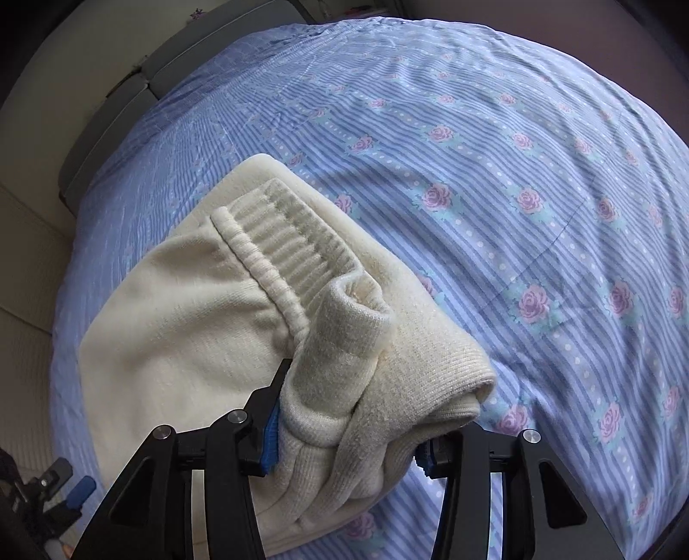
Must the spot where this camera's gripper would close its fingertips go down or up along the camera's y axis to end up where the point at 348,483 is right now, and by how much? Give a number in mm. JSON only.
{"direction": "down", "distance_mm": 24}

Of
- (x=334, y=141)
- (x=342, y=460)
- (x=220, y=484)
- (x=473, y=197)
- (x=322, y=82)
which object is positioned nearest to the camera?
(x=220, y=484)

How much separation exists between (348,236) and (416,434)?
0.09m

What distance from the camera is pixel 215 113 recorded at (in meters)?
0.41

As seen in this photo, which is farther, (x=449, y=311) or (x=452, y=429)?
(x=449, y=311)

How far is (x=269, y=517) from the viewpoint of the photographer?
0.267ft

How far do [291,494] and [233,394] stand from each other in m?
0.07

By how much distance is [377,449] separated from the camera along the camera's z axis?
69mm

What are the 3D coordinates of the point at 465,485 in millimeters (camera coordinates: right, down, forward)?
(29, 47, 49)

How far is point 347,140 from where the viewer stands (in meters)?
0.21

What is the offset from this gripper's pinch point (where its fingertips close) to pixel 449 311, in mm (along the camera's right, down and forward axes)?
(53, -29, 8)

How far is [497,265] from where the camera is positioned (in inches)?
5.35

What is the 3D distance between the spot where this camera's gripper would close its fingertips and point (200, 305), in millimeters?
88

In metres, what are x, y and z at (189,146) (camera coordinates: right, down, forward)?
(-0.294, -0.278, 0.370)

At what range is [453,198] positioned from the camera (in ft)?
0.52

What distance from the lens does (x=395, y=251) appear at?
15.9 centimetres

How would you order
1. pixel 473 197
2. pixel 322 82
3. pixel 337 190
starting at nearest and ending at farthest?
pixel 473 197
pixel 337 190
pixel 322 82

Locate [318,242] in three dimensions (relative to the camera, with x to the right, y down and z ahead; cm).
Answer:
(-1.5, -2.6, 12.9)

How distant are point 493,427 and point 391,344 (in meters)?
0.09

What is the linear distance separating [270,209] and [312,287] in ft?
0.18

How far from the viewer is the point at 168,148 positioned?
0.43 metres

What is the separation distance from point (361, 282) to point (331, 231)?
0.04 meters

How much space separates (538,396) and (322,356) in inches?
4.59

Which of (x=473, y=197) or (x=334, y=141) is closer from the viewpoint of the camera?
(x=473, y=197)

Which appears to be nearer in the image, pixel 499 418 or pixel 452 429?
pixel 452 429

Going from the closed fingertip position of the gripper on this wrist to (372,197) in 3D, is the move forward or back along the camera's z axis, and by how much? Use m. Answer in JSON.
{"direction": "forward", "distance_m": 0.050}

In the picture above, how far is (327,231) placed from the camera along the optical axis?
0.422ft
